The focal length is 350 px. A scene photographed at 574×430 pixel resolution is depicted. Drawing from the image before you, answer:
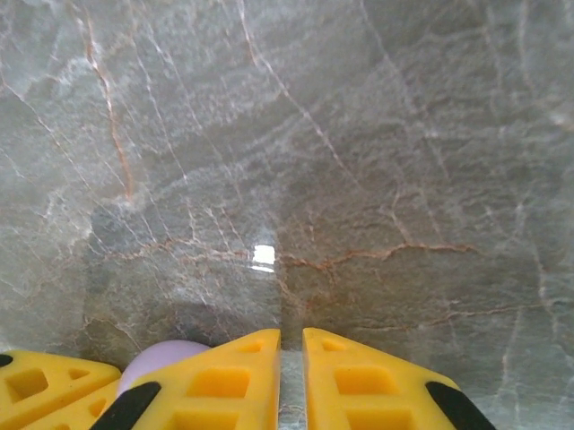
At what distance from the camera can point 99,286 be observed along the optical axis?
0.375ft

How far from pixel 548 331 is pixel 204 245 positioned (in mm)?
78

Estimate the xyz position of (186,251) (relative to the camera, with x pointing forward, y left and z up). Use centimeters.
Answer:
(9.4, 2.8, -1.0)

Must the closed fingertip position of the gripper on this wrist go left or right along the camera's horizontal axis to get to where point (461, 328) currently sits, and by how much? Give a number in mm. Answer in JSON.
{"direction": "right", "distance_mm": 37}

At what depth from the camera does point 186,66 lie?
0.234 feet

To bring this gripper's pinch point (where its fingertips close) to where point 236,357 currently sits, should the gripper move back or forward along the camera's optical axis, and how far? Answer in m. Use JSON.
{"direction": "back", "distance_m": 0.020}

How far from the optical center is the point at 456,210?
0.214 feet

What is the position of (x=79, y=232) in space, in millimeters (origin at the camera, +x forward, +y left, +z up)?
(106, 64, -6)

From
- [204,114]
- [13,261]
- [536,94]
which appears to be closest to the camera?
[536,94]

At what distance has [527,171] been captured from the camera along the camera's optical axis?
0.058 metres

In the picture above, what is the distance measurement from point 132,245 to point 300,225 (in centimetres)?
5.3

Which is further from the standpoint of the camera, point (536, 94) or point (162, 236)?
point (162, 236)

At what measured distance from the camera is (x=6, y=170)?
0.105 meters

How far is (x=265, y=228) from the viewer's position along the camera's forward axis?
8.2cm

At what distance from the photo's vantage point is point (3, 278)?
0.134 metres

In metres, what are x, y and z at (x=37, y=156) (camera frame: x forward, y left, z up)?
(0.098, 0.072, 0.016)

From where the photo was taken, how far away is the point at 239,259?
8.9cm

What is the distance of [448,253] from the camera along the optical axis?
0.069 meters

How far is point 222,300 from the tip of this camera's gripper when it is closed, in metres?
0.022

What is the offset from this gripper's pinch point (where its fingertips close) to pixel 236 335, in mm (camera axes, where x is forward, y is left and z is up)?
(8, 16, -1)

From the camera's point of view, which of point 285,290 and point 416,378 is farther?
point 285,290

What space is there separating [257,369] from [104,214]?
0.063 m

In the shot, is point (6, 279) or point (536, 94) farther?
point (6, 279)

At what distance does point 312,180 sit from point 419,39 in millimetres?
31

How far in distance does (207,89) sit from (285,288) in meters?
0.049

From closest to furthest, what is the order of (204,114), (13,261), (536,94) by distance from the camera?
(536,94) < (204,114) < (13,261)

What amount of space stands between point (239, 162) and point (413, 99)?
3.7 cm
